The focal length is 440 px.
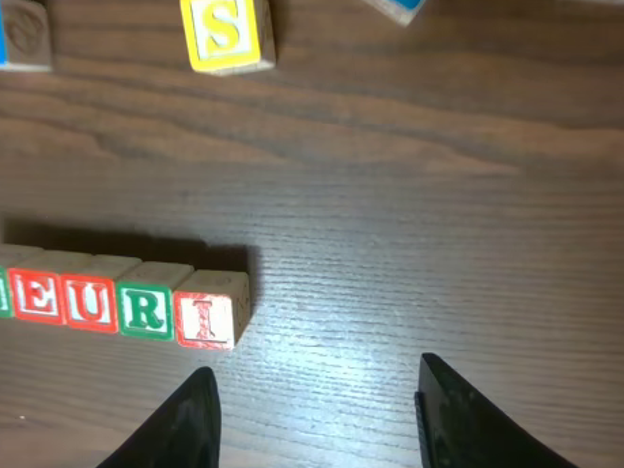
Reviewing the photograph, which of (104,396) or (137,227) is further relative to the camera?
(104,396)

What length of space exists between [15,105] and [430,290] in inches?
9.31

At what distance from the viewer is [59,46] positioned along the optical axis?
217mm

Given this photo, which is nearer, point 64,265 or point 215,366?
point 64,265

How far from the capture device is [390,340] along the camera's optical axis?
23.3cm

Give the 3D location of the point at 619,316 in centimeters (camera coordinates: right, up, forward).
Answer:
(14.7, -3.9, 21.2)

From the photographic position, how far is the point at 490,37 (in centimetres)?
18.8

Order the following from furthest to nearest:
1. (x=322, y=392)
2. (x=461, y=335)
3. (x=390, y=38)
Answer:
(x=322, y=392)
(x=461, y=335)
(x=390, y=38)

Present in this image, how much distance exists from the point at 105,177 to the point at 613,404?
288mm

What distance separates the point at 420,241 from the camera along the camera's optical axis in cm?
21.6

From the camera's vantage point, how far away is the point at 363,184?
213mm

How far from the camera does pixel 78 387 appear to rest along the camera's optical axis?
0.901 feet

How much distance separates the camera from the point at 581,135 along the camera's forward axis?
0.19 metres

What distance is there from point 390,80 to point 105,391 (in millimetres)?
246

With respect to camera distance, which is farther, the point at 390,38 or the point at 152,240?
the point at 152,240

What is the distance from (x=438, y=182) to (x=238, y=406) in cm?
17.1

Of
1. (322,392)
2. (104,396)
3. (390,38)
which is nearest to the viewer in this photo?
(390,38)

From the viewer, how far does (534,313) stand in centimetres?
21.7

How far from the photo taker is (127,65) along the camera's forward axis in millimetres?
214

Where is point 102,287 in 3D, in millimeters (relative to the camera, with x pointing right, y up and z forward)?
(-104, -27, 216)

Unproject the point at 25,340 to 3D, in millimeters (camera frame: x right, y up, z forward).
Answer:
(-180, -67, 271)

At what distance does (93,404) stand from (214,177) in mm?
173

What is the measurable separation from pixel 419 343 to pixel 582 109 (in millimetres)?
132
